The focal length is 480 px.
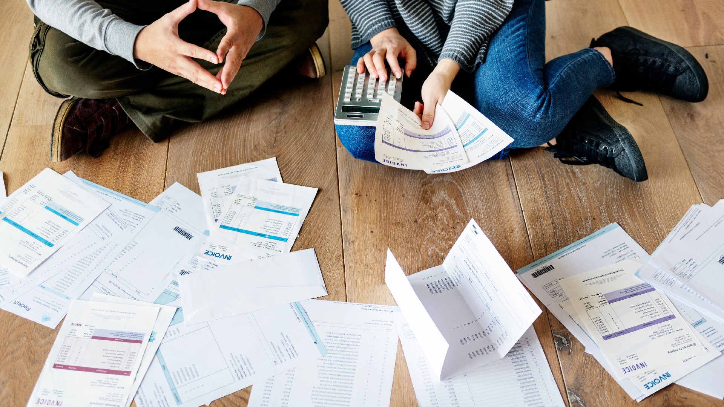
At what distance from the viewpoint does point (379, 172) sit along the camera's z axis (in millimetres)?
1126

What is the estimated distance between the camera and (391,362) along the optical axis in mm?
864

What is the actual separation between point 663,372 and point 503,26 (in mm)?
762

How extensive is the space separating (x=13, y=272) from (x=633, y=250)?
1272mm

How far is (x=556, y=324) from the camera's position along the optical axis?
2.94 feet

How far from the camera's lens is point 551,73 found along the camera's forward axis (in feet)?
3.42

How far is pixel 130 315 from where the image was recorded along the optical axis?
929 mm

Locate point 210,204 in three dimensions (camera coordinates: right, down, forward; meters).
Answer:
(-0.34, 0.00, 1.08)

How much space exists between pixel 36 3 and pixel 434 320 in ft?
3.45

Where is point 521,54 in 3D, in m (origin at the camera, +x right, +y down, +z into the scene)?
(0.34, -0.32, 1.04)

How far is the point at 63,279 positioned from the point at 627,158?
1.21 metres

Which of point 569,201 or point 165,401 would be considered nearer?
point 165,401

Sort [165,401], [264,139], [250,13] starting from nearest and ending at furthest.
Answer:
[165,401] < [250,13] < [264,139]

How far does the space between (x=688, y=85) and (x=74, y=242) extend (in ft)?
4.82

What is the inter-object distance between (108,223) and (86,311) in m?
0.21

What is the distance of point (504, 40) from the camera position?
1.07m

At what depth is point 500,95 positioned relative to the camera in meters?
1.03

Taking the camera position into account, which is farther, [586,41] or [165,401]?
[586,41]

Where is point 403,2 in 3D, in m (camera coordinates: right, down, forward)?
(0.09, -0.46, 1.10)

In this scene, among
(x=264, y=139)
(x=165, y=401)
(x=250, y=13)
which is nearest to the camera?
(x=165, y=401)

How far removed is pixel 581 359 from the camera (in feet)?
2.81

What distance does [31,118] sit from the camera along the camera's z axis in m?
1.27
